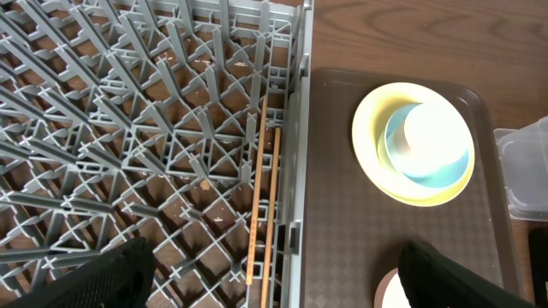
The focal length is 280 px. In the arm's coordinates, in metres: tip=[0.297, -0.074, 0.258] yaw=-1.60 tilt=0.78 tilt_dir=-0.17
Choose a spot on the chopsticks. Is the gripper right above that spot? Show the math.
Chopsticks: at (256, 197)
Going straight down, the gripper lands at: (244, 246)
Gap right in the picture ≈ 0.012 m
Gap up in the picture ≈ 0.057 m
Picture right, in the arm's axes = (cos(yaw), sin(yaw)) = (cos(-1.60), sin(-1.60)) = (-0.029, -1.000)
Picture up, in the arm's axes = (-sin(yaw), cos(yaw)) = (1.000, -0.029)
Move = gap right · picture right + gap up · picture up = 0.012 · (-0.029, -1.000) + 0.057 · (1.000, -0.029) = (0.057, -0.014) m
New position = tip + move = (0.297, -0.074) + (0.057, -0.014) = (0.354, -0.088) m
Distance to move = √(0.057² + (-0.014)²) = 0.059 m
Lined up (within 0.02 m)? 0.059 ≥ 0.02, so no
